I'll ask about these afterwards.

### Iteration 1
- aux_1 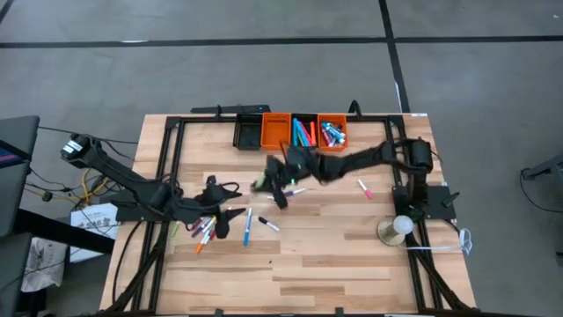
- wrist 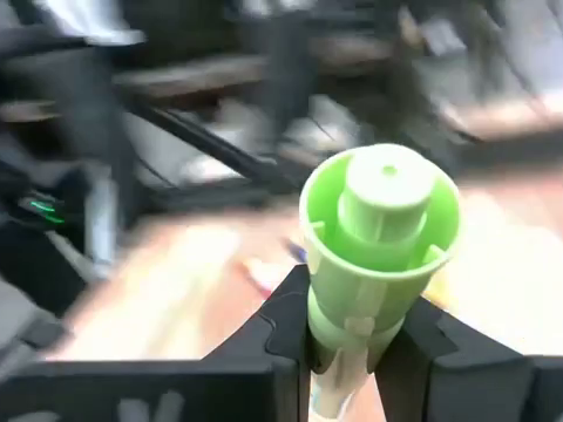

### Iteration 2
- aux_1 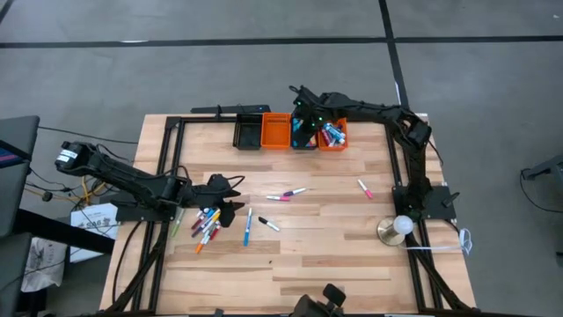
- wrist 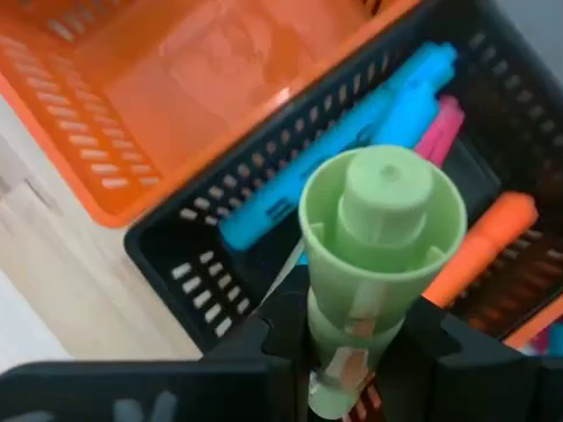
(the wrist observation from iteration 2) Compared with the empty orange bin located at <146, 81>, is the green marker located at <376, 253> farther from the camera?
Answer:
No
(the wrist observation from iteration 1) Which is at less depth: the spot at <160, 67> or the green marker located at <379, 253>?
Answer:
green marker located at <379, 253>
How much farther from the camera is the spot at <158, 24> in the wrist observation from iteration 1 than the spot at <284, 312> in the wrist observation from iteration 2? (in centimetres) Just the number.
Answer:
9.1
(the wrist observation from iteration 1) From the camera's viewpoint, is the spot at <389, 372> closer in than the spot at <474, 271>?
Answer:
Yes
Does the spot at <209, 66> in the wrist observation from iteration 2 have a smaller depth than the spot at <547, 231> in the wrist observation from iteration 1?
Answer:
Yes
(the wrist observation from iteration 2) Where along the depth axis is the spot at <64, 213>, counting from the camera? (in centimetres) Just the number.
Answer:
19.6
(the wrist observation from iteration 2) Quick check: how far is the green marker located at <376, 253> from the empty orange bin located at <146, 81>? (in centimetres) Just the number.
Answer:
17.5
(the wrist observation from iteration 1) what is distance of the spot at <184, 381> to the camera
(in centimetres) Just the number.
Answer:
3.6
